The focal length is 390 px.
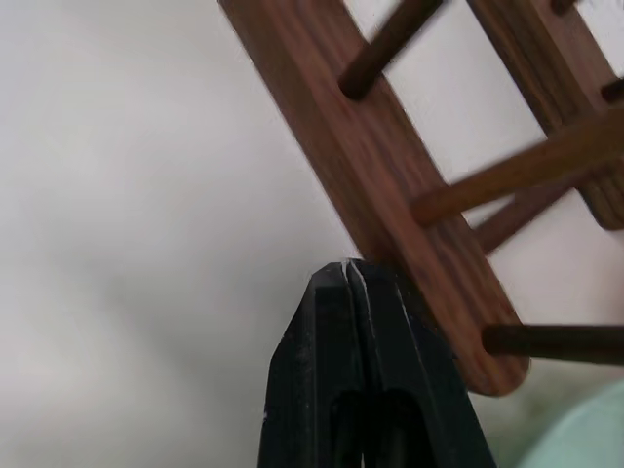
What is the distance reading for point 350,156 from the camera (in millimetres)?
100

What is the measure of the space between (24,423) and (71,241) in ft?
0.14

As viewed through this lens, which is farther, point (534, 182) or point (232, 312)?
point (232, 312)

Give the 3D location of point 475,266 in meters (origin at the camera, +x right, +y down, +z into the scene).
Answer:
(0.045, 0.009, 0.104)

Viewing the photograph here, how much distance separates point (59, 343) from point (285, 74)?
90 millimetres

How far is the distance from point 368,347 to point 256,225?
56 millimetres

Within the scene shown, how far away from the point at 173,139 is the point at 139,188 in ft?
0.05

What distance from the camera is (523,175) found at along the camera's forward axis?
74 mm

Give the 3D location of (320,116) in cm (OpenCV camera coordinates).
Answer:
(0.4, -3.1, 10.3)

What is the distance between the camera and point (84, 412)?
8.8 cm

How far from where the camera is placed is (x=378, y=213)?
0.10 metres

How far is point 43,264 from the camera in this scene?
0.09m

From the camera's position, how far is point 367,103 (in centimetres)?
9.9

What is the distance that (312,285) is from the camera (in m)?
0.08

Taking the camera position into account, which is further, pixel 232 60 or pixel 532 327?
pixel 232 60

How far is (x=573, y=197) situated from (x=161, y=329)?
0.17 meters

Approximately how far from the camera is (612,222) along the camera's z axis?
0.520 feet

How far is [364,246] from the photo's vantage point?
107 millimetres

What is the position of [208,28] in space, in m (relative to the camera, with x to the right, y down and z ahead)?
(-0.030, -0.062, 0.115)

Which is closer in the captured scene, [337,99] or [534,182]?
[534,182]

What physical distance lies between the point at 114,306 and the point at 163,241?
0.065 ft
